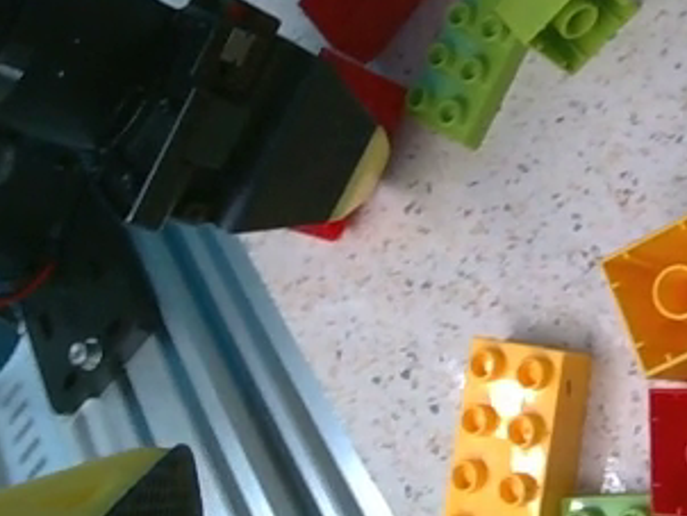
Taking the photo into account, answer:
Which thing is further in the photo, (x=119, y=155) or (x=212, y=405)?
(x=212, y=405)

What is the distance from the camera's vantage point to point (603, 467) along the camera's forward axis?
256 millimetres

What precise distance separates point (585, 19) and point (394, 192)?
9.5 centimetres

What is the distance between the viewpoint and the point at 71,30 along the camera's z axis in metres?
0.232

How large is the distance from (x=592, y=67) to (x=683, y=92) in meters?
0.033

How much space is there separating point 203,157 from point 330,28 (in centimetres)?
10.6

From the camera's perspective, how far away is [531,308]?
27.9cm

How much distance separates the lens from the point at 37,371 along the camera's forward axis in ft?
1.493

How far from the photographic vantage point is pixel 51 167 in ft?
1.404

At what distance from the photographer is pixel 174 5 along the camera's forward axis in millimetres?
247

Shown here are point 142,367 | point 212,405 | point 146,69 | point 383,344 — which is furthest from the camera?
point 142,367

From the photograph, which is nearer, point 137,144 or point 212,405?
point 137,144

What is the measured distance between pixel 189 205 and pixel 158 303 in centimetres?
14.4

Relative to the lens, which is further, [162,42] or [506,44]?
[506,44]

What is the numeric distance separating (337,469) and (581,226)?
4.84 inches

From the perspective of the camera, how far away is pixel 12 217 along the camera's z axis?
1.362ft

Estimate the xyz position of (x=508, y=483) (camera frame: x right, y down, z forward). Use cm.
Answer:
(4.7, 6.3, 25.3)

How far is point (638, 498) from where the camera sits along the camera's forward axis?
0.239 m

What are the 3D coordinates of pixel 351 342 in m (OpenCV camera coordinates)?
(0.004, 0.029, 0.326)

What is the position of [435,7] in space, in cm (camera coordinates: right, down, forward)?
(3.4, -9.4, 32.5)

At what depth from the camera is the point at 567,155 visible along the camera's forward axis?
27.9 centimetres

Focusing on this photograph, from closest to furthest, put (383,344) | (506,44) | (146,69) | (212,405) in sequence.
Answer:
(146,69) < (506,44) < (383,344) < (212,405)

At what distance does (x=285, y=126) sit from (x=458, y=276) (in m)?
0.080
